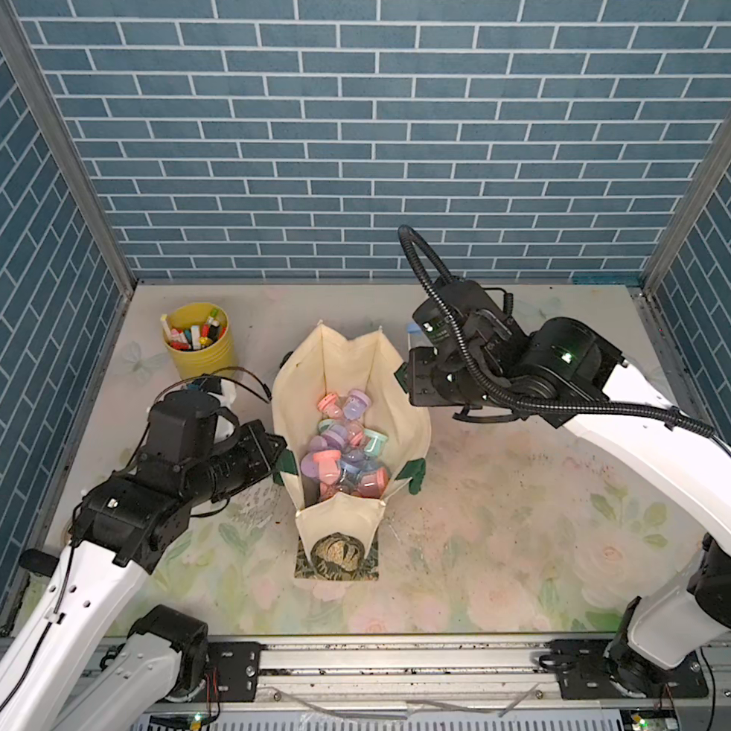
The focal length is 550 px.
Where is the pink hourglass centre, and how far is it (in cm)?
(327, 402), 97.2 cm
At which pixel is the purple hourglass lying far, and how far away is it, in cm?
(353, 402), 95.2 cm
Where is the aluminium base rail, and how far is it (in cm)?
(287, 705), 73.5 cm
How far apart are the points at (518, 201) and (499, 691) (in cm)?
84.6
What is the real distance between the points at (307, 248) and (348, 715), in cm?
84.6
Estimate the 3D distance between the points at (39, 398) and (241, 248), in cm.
48.6
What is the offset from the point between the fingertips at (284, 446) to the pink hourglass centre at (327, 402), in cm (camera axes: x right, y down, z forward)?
4.1, -2.9, 23.0
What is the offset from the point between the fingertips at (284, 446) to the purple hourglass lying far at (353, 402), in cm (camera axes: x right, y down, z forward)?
8.8, -3.2, 21.0
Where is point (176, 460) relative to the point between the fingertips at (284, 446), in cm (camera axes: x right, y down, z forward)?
-7.4, -3.0, -20.8
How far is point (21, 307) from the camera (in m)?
0.894
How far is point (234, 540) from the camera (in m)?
0.875
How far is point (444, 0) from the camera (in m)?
0.821
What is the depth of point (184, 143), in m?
1.006
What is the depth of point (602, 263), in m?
1.243
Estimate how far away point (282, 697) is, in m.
0.739
